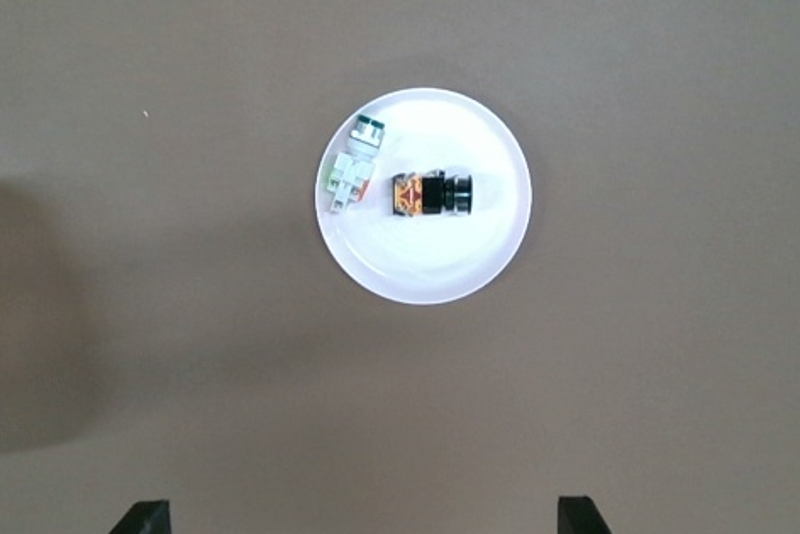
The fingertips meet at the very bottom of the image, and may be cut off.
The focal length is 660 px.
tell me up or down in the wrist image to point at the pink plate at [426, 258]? Up.
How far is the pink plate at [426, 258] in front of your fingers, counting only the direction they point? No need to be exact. 426 mm.
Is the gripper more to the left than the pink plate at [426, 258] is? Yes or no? Yes.
